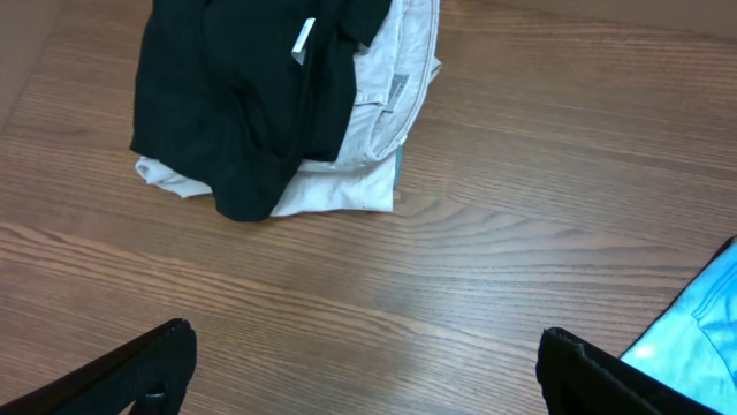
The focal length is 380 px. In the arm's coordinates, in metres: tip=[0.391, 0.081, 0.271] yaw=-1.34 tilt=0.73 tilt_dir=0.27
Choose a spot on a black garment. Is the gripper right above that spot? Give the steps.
Black garment: at (243, 105)
Spot straight below the gripper: (377, 320)
Offset right in the picture ≈ -0.102 m
Offset up in the picture ≈ 0.159 m
Picture right, in the arm's axes = (cos(yaw), sin(yaw)) = (cos(-1.34), sin(-1.34)) = (0.229, -0.973)
Picture up, in the arm's axes = (-sin(yaw), cos(yaw)) = (0.973, 0.229)
Move = offset right × picture right + offset up × picture up = -0.102 × (0.229, -0.973) + 0.159 × (0.973, 0.229) = (0.131, 0.136) m
New position = tip + move = (0.391, 0.081) + (0.131, 0.136) = (0.522, 0.217) m
Distance to move = √(0.131² + 0.136²) = 0.189 m
Lined up (within 0.02 m)? 0.189 ≥ 0.02, so no
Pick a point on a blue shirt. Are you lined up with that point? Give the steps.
Blue shirt: at (703, 336)
Spot straight below the gripper: (377, 320)
Offset right in the picture ≈ 0.304 m
Offset up in the picture ≈ -0.013 m
Picture right, in the arm's axes = (cos(yaw), sin(yaw)) = (cos(-1.34), sin(-1.34)) = (0.229, -0.973)
Picture up, in the arm's axes = (-sin(yaw), cos(yaw)) = (0.973, 0.229)
Move = offset right × picture right + offset up × picture up = 0.304 × (0.229, -0.973) + (-0.013) × (0.973, 0.229) = (0.057, -0.299) m
New position = tip + move = (0.391, 0.081) + (0.057, -0.299) = (0.448, -0.218) m
Distance to move = √(0.057² + (-0.299)²) = 0.304 m
Lined up (within 0.02 m)? 0.304 ≥ 0.02, so no
